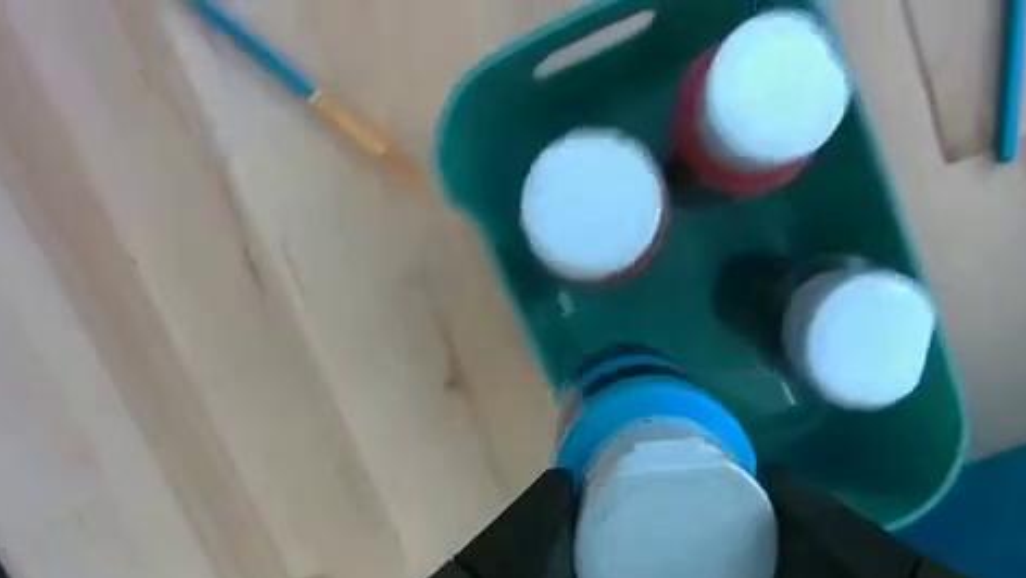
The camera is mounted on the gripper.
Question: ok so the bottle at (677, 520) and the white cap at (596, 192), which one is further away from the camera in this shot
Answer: the white cap

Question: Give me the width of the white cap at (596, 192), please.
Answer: 0.027 meters

